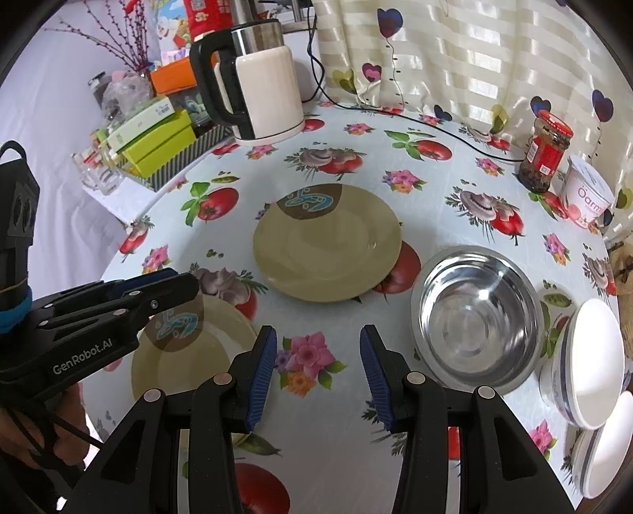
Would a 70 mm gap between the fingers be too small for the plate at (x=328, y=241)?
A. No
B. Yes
B.
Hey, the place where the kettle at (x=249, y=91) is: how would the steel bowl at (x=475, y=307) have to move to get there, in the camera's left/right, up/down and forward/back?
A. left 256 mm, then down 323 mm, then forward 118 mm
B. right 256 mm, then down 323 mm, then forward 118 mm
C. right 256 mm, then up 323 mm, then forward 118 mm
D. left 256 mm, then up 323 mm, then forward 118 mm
D.
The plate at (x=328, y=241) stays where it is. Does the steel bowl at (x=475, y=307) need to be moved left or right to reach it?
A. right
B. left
B.
